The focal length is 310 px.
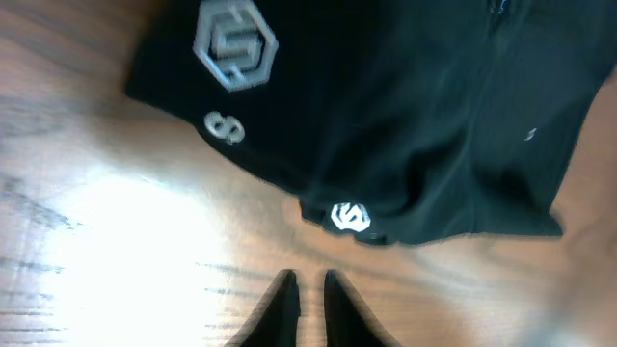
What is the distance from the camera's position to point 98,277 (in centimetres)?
13.4

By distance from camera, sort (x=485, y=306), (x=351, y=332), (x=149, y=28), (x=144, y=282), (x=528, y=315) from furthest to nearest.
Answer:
(x=528, y=315), (x=485, y=306), (x=144, y=282), (x=149, y=28), (x=351, y=332)

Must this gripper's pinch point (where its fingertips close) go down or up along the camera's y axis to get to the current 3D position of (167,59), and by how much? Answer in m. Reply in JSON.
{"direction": "up", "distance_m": 0.077}

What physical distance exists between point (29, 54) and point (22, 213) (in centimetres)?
5.8

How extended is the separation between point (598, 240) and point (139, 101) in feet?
1.489

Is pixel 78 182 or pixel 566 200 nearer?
pixel 78 182

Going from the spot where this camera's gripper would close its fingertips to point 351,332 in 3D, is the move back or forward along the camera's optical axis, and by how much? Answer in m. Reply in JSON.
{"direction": "back", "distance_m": 0.035}

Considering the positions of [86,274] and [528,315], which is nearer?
[86,274]

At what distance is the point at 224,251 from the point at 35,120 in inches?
3.60

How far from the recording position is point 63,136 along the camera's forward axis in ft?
0.374

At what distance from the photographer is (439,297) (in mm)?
247

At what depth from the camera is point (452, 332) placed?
0.272m

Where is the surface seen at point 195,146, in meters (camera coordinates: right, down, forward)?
(-0.050, -0.012, 0.135)

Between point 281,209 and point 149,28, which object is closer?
point 149,28

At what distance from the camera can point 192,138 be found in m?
0.134

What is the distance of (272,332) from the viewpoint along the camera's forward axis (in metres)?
0.060

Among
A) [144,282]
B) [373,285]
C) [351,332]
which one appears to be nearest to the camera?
[351,332]

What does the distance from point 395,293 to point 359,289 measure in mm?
35

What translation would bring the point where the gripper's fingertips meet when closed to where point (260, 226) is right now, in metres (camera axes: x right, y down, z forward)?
(-0.025, -0.007, 0.065)

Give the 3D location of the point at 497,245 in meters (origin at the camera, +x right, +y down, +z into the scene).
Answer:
(0.157, 0.059, 0.260)

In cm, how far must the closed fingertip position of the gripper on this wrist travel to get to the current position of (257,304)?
9.3

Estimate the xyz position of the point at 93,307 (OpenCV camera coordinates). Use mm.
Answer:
(-96, 59, 137)

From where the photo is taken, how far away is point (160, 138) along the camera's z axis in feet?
0.420

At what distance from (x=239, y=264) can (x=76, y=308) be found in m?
0.071

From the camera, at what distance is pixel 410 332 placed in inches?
9.64

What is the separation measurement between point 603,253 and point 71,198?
19.69 inches

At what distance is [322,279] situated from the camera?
18.9 cm
